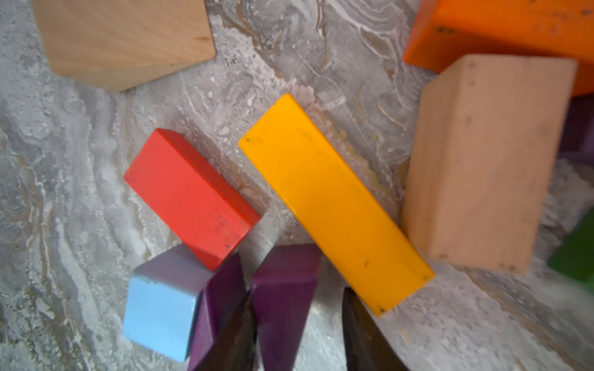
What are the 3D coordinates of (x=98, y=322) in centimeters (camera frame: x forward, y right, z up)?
(12.8, -12.2, -8.1)

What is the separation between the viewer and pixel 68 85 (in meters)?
0.12

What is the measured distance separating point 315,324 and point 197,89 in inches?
4.95

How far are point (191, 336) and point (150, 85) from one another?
113 mm

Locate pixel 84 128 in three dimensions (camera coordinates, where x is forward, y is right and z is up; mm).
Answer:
(117, -119, 28)

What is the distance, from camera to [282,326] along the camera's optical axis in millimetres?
75

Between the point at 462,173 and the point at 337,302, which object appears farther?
the point at 337,302

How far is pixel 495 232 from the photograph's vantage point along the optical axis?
2.50 inches

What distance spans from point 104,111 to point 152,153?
0.05 meters

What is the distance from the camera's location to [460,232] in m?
0.07

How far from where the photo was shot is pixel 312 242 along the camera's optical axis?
10.2 cm

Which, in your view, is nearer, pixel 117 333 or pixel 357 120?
pixel 357 120

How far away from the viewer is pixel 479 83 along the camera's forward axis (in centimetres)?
6.1

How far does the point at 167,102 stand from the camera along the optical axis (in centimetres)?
10.8

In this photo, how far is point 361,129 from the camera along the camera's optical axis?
3.72 inches

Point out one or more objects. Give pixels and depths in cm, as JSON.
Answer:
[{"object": "purple wedge", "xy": [283, 305], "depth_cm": 7.4}, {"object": "tan block", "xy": [482, 161], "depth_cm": 6.2}, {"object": "blue cube", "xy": [161, 315], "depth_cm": 8.5}, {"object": "red block", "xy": [189, 199], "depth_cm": 9.4}, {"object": "yellow bar", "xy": [330, 205], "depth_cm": 8.4}]

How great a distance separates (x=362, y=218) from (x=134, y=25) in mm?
125
